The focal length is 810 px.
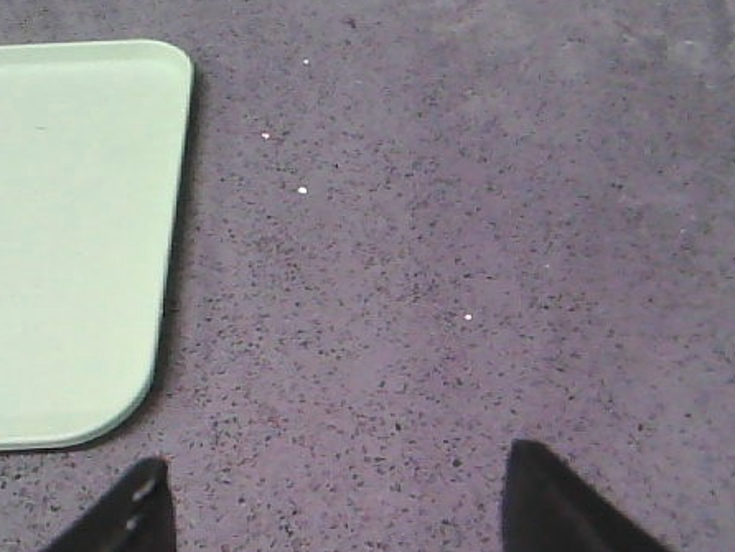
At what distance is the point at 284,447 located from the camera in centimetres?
31.6

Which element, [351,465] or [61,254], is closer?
[351,465]

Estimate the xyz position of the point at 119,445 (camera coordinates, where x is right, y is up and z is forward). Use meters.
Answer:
(-0.098, -0.067, 0.317)

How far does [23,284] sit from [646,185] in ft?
0.99

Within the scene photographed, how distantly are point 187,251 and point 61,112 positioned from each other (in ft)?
0.44

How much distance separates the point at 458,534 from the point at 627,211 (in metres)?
0.19

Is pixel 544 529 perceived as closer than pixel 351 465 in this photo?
Yes

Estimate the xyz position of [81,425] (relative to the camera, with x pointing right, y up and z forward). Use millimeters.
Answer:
(-112, -59, 313)

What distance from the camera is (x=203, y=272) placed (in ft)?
1.23

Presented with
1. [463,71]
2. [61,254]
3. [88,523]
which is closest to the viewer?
[88,523]

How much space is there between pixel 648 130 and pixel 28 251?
1.050 ft

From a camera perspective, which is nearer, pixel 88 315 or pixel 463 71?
pixel 88 315

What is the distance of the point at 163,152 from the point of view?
0.43 m

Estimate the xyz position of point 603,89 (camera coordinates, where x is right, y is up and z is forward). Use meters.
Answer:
(0.131, 0.103, 0.461)

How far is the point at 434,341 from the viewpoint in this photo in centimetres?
34.9

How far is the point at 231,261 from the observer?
1.247 feet

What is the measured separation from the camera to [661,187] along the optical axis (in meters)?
0.41

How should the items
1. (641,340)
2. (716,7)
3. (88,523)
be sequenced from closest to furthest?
(88,523) → (641,340) → (716,7)

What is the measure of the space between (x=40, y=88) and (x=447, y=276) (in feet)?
0.88

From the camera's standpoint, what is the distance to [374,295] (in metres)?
0.37

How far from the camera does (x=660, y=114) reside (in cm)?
44.7

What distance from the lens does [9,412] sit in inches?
12.74

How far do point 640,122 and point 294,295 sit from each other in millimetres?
213
